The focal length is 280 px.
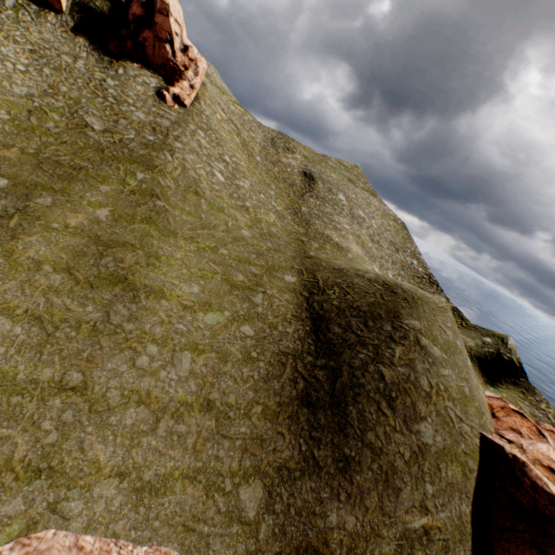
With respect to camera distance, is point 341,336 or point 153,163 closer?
point 341,336

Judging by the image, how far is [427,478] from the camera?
15.8 metres

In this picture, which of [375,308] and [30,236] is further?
[375,308]

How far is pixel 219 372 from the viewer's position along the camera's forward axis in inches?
655

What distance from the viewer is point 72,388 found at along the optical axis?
1285 centimetres

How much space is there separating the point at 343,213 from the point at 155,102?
1147 inches

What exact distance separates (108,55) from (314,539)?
153 feet

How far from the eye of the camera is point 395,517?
47.6 feet

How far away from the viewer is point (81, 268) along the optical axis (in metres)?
16.4

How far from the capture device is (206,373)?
1627 cm

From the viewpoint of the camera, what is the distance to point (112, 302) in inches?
631

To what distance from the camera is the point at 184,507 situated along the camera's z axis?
488 inches

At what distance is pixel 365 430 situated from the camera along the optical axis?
1598 cm

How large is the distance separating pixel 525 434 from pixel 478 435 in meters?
5.07

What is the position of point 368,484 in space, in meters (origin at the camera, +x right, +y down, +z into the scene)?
(4.85, 10.97, 14.72)

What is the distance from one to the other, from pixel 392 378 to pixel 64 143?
30138mm

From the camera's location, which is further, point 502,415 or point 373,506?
point 502,415

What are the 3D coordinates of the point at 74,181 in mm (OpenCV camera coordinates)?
(-14702, -6928, 20062)

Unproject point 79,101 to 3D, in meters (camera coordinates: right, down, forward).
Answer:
(-18.42, -16.41, 25.80)

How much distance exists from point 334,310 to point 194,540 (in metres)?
15.2

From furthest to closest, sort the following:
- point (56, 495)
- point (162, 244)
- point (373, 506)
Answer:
1. point (162, 244)
2. point (373, 506)
3. point (56, 495)

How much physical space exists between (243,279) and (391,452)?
593 inches

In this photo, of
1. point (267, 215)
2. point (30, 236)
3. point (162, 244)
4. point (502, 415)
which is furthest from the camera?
point (267, 215)
